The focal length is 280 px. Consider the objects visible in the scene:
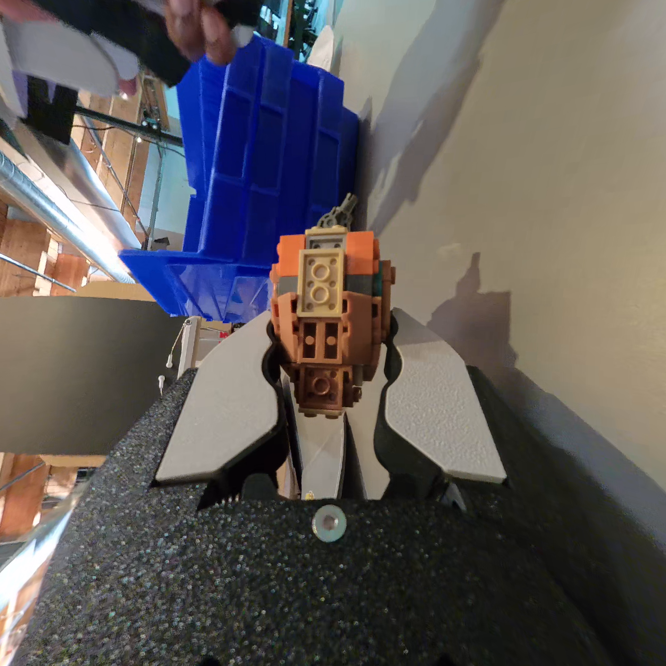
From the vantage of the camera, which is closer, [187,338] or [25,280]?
[187,338]

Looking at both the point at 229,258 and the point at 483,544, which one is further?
the point at 229,258

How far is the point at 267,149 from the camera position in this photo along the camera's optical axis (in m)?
0.227

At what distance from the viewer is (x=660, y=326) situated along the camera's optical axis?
0.077 metres

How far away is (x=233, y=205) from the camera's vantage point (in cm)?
21.2

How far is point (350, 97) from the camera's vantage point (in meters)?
0.324

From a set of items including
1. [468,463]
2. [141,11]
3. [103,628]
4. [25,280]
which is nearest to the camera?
[103,628]

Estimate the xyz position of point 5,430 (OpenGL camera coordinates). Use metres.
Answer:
(-0.578, -0.173, -0.493)

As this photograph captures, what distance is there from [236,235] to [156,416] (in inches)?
6.63

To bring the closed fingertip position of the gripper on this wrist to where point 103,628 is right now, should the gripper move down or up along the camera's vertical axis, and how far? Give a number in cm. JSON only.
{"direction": "down", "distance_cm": 5.1}

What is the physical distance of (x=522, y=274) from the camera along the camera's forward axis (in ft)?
0.373

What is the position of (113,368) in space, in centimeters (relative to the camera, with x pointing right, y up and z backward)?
(-40.9, -6.6, -52.2)

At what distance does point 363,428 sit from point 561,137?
0.192 metres

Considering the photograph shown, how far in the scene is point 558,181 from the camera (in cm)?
10.5

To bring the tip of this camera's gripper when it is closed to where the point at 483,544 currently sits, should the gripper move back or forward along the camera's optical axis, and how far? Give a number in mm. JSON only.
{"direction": "back", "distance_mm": 97}

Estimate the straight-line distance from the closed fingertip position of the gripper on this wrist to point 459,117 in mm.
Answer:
134

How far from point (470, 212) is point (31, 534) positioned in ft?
18.532

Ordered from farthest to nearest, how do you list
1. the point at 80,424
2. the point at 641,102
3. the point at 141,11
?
1. the point at 80,424
2. the point at 141,11
3. the point at 641,102

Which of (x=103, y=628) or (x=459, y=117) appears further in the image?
(x=459, y=117)

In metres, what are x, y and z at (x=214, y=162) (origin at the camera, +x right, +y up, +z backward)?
(-0.089, 0.128, -0.211)

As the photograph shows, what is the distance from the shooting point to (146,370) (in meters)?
0.528

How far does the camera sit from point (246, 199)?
8.53 inches

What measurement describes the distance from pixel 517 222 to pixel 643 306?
0.183 feet

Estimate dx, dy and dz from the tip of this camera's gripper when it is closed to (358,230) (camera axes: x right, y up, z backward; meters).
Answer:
(0.025, 0.087, -0.118)

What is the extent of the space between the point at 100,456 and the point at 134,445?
0.586 metres

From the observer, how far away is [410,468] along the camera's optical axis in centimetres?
6.7

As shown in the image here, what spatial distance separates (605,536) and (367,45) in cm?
42.5
